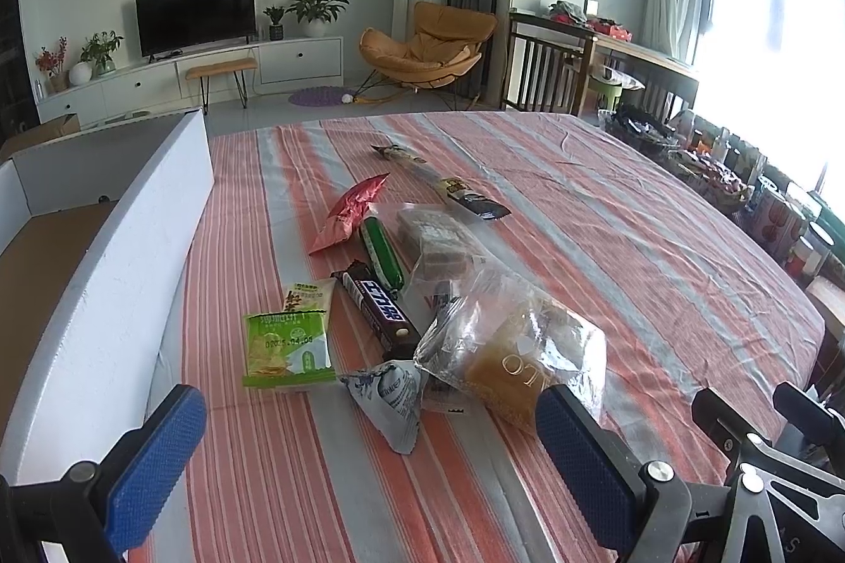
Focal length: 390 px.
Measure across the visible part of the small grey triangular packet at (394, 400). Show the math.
Actual size ~ 3.9 cm
Edge pixels: (369, 420), (423, 379)
Apparent size = sqrt((423 - 369)**2 + (420 - 379)**2) = 68 px
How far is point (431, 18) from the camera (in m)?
2.167
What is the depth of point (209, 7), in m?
2.092
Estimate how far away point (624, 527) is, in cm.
5.2
